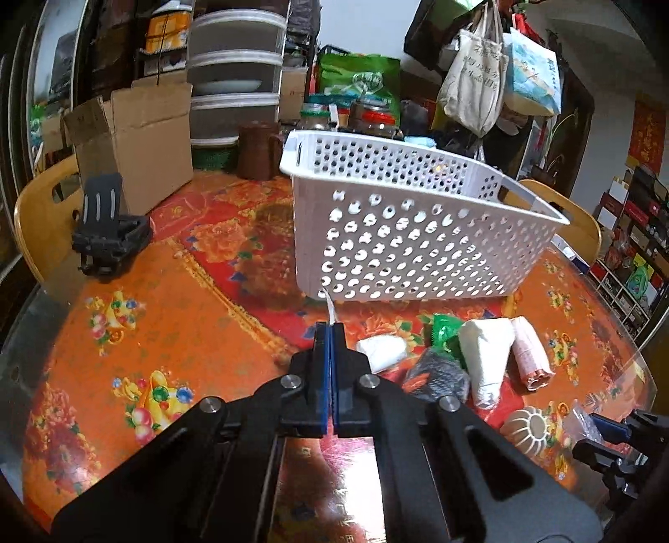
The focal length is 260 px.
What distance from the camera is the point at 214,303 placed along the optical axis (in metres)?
0.218

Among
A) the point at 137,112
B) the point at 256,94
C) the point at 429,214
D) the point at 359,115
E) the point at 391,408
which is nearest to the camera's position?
the point at 391,408

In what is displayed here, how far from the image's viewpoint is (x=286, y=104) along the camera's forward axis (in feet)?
2.763

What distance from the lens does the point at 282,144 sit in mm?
433

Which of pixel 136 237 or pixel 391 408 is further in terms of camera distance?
pixel 136 237

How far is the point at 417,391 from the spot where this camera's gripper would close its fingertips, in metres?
0.067

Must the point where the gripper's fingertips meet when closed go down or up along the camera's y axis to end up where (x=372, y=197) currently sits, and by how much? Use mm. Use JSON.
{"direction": "up", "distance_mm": 76}

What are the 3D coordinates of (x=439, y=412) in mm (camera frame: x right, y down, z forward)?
(33, 45, 62)

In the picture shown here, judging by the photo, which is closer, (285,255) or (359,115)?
(285,255)

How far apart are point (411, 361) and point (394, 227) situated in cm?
11.0

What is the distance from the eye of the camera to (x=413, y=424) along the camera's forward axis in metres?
0.057

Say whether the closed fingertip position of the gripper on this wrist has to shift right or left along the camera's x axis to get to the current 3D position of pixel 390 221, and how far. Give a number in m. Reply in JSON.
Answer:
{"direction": "right", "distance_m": 0.042}

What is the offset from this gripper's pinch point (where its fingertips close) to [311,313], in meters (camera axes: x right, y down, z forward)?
(-0.014, 0.011, 0.094)

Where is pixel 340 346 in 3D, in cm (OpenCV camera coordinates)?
(0.5, 3.5, 10.4)

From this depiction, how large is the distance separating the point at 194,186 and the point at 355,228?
15.56 inches

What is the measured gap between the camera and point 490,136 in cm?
86.5

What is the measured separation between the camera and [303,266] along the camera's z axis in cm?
20.4

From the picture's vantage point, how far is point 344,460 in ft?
0.412

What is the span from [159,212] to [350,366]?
39.0 centimetres

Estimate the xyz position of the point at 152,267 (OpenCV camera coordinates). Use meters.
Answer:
(-0.198, 0.005, 0.241)

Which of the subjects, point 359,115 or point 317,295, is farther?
point 359,115

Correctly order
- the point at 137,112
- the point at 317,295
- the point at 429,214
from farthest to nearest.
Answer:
the point at 137,112 > the point at 317,295 > the point at 429,214

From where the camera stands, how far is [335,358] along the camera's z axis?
96 mm

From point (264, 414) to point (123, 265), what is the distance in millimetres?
285

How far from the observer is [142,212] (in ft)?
1.031

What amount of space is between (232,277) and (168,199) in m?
0.256
